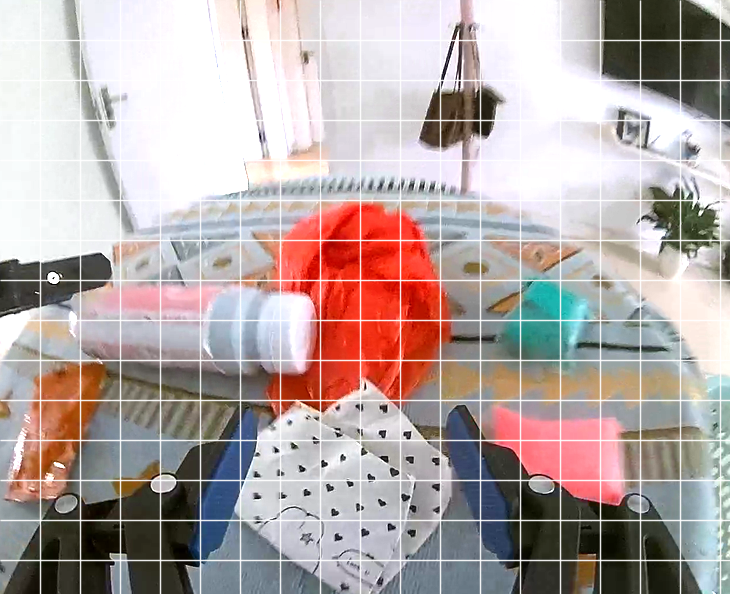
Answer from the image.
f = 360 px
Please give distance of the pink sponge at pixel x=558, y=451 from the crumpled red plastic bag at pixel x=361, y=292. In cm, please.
12.1

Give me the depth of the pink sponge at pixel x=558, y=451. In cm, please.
11.8

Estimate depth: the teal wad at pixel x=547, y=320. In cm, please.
17.0

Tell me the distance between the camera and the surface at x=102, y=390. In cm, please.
18.5

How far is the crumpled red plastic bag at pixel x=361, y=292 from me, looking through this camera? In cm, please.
18.5

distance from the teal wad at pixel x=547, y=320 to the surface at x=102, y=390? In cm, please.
27.5

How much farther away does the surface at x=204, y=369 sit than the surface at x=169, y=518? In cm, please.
12.2

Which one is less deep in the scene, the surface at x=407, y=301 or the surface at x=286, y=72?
surface at x=407, y=301

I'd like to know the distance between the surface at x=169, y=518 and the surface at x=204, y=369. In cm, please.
13.0

